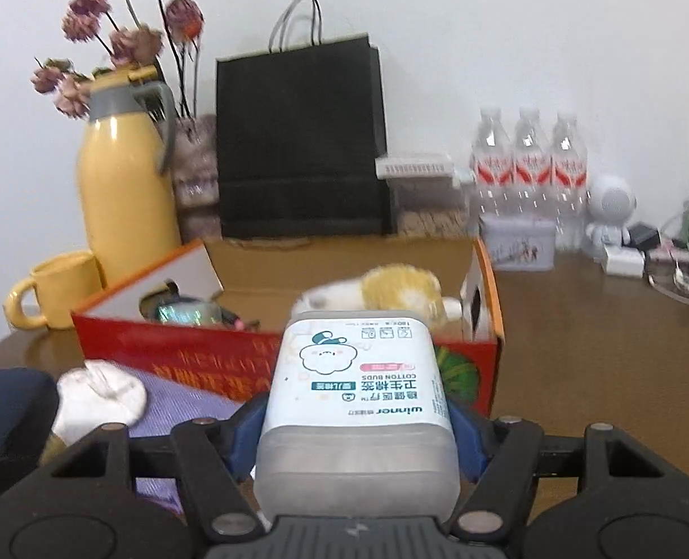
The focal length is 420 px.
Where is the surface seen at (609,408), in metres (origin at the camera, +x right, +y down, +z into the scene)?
(0.192, 0.092, 0.251)

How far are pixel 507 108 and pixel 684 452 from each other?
1.855ft

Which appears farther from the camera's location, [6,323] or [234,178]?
[6,323]

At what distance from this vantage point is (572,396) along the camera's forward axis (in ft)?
0.891

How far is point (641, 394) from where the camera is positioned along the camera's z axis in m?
0.258

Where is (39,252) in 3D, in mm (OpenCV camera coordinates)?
(-833, -84, 925)

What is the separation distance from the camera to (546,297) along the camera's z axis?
1.469 ft

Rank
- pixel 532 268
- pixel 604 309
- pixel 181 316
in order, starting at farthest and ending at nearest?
pixel 532 268 > pixel 604 309 > pixel 181 316

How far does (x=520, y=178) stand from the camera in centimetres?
58.7

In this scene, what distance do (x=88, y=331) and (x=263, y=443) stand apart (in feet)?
0.880

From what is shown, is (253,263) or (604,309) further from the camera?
(253,263)

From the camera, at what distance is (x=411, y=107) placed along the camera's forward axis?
0.636 meters

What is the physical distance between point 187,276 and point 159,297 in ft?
0.185

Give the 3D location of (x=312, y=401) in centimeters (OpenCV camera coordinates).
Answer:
(-0.9, 3.5, 11.8)

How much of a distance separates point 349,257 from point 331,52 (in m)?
0.302

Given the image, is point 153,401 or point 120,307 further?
point 120,307

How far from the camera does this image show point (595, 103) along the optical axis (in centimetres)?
55.8

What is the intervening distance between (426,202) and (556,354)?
0.987ft

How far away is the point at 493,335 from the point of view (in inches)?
8.96

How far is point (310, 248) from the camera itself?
473mm

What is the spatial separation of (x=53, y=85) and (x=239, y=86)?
38.2 cm

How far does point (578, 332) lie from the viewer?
36.1 cm

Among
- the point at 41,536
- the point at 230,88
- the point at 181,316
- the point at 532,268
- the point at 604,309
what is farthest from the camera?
the point at 230,88
